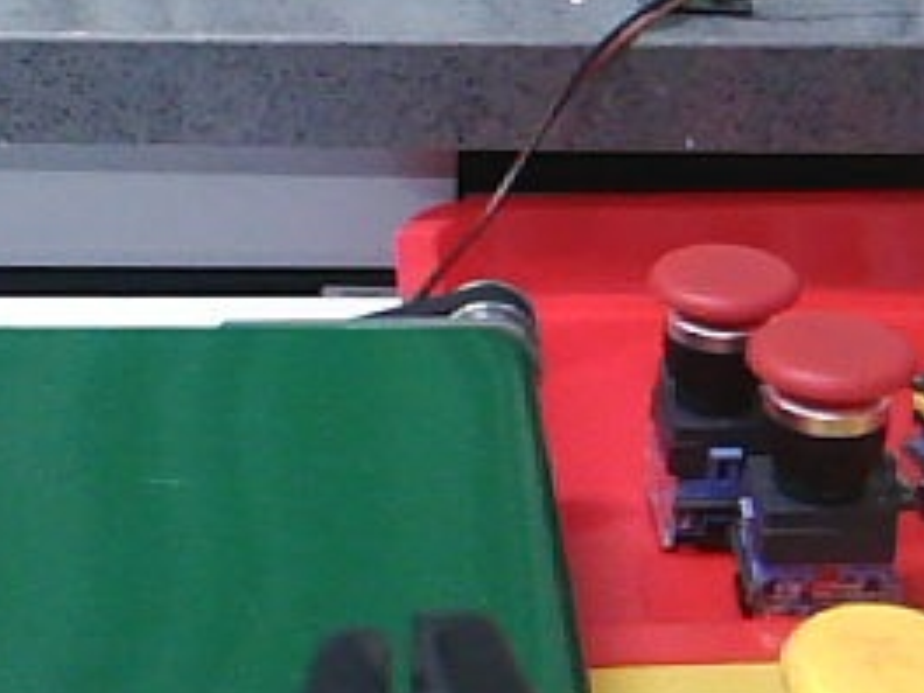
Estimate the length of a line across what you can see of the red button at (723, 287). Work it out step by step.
Actual size ≈ 3.6 cm
Opposite edges: (652, 287), (799, 287)
Size in the image = 799 - 652 = 147 px
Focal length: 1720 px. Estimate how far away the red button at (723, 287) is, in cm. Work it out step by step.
Distance = focal length · actual size / size in the image = 1720 · 3.6 / 147 = 42.1 cm
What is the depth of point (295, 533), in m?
0.344
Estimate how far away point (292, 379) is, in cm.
40.2
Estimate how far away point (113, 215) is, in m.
0.599
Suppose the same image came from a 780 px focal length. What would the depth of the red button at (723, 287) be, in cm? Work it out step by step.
Distance = focal length · actual size / size in the image = 780 · 3.6 / 147 = 19.1 cm
